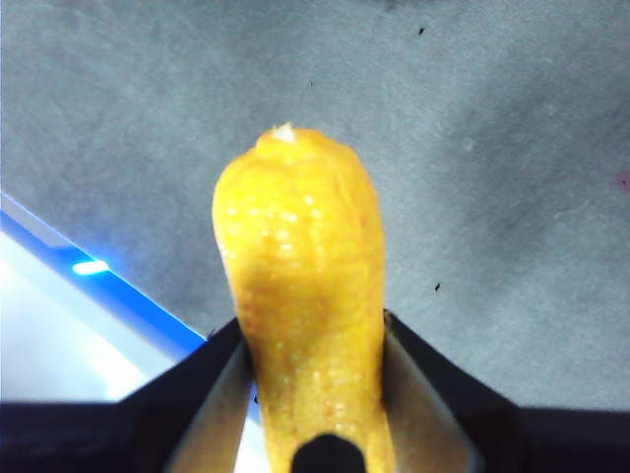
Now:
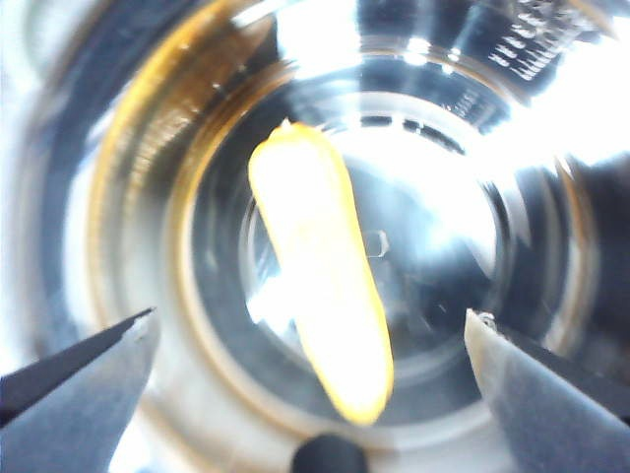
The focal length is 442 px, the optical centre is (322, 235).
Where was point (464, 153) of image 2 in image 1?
out of view
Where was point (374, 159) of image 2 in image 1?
out of view
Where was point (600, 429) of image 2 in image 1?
on the gripper
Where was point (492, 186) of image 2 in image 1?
out of view
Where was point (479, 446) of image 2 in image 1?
on the gripper
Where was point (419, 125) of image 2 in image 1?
out of view
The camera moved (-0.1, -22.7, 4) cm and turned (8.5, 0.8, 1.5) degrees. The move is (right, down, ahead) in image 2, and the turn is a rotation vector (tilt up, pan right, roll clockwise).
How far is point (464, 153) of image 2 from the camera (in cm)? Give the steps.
Match in image 1: out of view, so can't triangulate
Depth: about 23.8 cm
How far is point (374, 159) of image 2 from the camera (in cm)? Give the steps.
Match in image 1: out of view, so can't triangulate
Depth: about 24.3 cm
